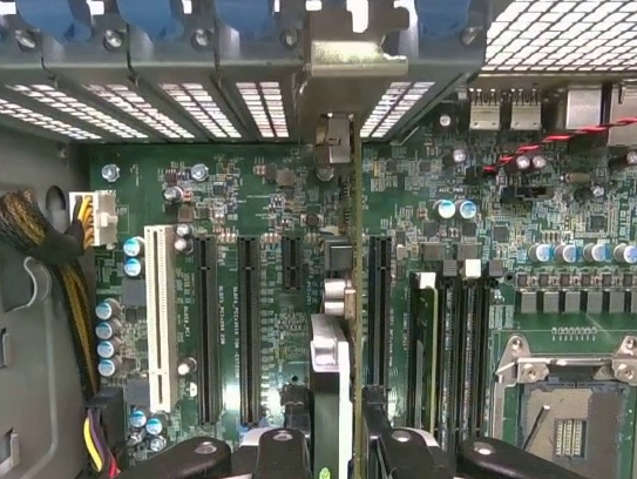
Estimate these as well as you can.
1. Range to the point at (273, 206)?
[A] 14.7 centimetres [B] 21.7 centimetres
B
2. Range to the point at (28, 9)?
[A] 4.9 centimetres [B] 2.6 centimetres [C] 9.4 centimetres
C
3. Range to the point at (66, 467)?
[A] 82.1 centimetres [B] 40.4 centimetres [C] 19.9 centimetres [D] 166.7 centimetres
C
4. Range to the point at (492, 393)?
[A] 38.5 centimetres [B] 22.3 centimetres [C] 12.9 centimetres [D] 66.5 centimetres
B
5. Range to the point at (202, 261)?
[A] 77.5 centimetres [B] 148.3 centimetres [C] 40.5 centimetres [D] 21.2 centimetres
D
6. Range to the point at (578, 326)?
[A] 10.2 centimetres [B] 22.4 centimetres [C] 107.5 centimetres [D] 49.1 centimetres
B
